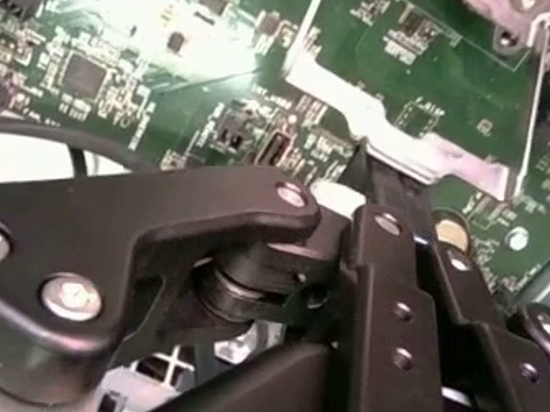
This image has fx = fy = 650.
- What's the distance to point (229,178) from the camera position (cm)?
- 11.1cm
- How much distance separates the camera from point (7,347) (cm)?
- 6.7cm
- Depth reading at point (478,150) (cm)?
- 20.1cm
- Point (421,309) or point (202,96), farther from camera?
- point (202,96)
